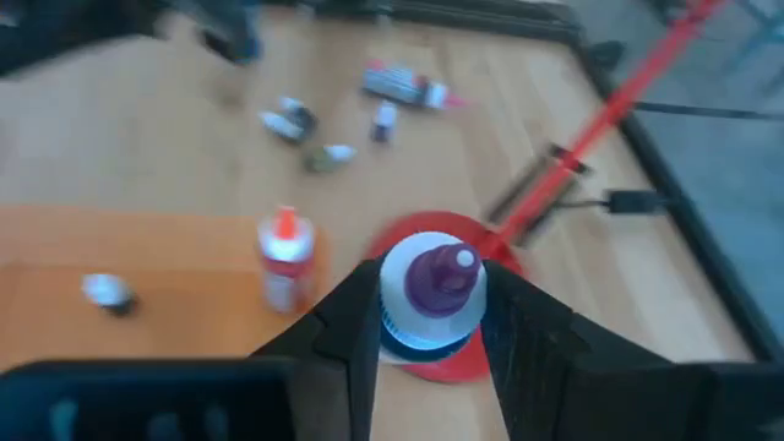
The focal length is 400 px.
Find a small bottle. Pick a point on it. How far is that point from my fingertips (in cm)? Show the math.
Where the fingertips would meet: at (430, 288), depth ≈ 10.9 cm
Small bottle: at (287, 237), depth ≈ 23.6 cm
Forward = object depth − fingertip depth = 23.6 − 10.9 = 12.7 cm
Right of the fingertips ≈ -7.3 cm
Down from the fingertips ≈ -0.9 cm
Straight-line distance = √(forward² + right² + down²) = √(12.7² + (-7.3)² + (-0.9)²) = 14.7 cm
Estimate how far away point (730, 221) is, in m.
0.47
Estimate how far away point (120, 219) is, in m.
0.32
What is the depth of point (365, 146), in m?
0.42
